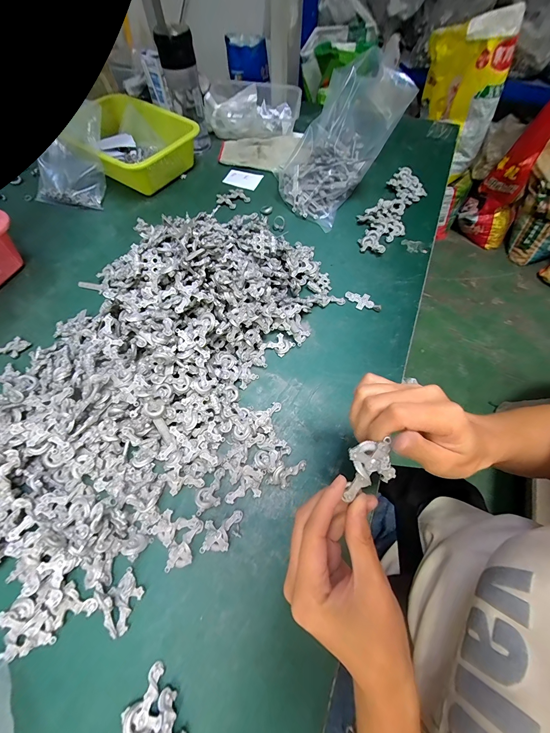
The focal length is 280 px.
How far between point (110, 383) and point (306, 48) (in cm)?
205.9

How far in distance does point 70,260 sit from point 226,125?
0.512m

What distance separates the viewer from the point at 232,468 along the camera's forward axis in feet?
1.060

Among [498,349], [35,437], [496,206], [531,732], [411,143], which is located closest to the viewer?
[531,732]

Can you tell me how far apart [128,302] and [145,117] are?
1.848 ft

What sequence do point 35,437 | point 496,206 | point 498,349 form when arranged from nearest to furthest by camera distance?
point 35,437 < point 498,349 < point 496,206

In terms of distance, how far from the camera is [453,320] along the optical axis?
136.7 cm

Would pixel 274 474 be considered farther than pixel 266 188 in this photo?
No

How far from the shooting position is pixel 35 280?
47.1 centimetres

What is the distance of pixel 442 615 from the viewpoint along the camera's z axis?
0.897 ft

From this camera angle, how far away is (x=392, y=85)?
16.37 inches

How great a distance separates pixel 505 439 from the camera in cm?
24.2

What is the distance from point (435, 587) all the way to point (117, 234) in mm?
714

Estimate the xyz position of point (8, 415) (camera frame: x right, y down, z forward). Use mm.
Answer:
(-312, 57, 326)

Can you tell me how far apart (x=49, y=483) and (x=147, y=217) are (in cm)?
48.9

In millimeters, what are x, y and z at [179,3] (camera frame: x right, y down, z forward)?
(-590, -2243, 1721)

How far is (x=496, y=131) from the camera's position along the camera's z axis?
1.507 meters

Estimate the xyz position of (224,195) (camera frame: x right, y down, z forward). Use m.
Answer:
(-0.104, -0.350, 0.569)

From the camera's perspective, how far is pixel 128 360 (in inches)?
13.41

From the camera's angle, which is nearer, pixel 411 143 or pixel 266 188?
pixel 266 188

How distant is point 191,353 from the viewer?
34.7 centimetres

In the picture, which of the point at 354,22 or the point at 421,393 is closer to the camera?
the point at 421,393

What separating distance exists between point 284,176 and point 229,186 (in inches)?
4.58
